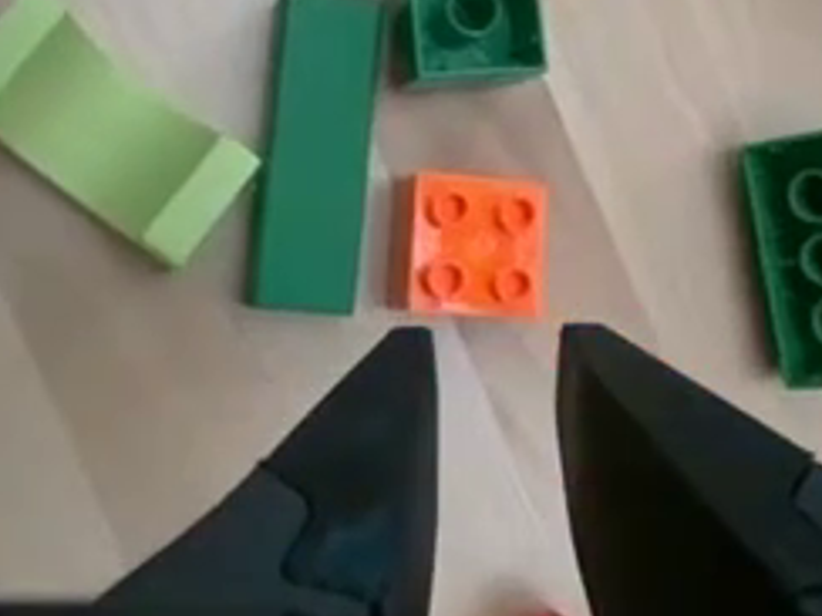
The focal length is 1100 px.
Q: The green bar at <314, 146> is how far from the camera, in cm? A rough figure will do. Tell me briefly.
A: That's 25cm.
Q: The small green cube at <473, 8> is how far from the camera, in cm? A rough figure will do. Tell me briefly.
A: That's 26cm.
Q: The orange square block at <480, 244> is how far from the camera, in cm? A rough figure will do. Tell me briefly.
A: That's 25cm.
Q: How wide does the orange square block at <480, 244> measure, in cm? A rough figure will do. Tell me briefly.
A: Something like 3cm.
